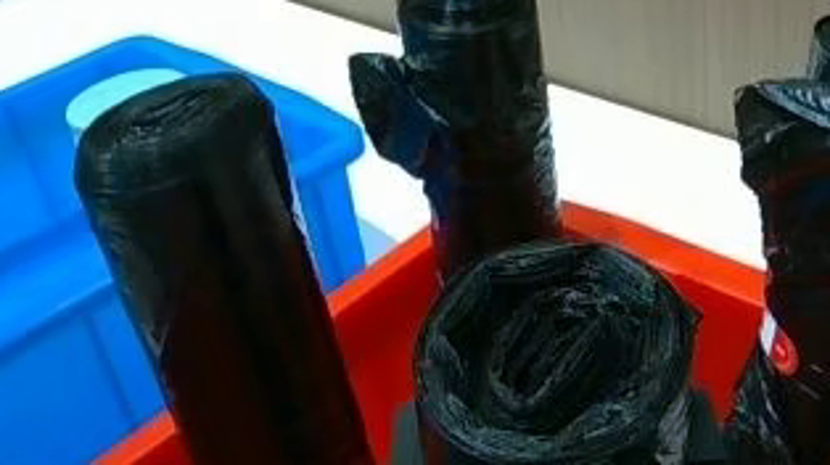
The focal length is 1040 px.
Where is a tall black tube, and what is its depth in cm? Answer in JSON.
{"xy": [183, 191], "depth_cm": 20.9}
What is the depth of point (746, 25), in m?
0.470
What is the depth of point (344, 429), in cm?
25.6
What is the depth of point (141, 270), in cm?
21.7
